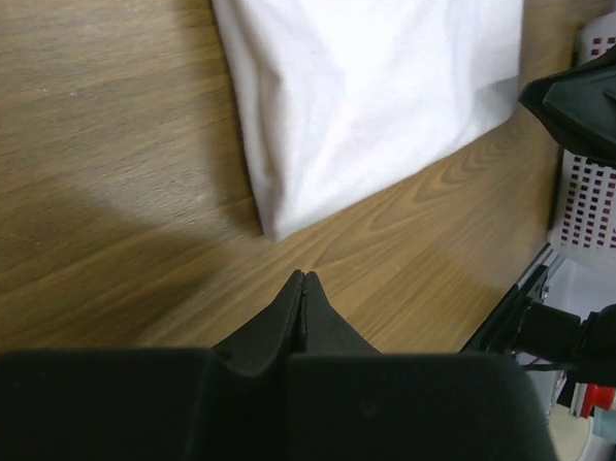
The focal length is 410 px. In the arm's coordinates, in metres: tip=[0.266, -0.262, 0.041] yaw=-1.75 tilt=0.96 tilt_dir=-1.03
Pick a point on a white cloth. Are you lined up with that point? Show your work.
White cloth: at (366, 76)
Spot straight below the gripper: (253, 259)
Offset right in the image ≈ 0.050 m
Offset up in the image ≈ 0.073 m
Image right, in the arm's axes = (cos(yaw), sin(yaw)) = (cos(-1.75), sin(-1.75)) = (-0.178, -0.984)
Image up, in the arm's axes = (-sin(yaw), cos(yaw)) = (0.984, -0.178)
Move = offset right × image right + offset up × image up = 0.050 × (-0.178, -0.984) + 0.073 × (0.984, -0.178) = (0.063, -0.062) m
Goal = tip + move = (0.266, -0.262) + (0.063, -0.062) = (0.329, -0.324) m
Length of the move = √(0.063² + (-0.062)²) = 0.088 m
Lined up (within 0.02 m)? 0.088 ≥ 0.02, so no
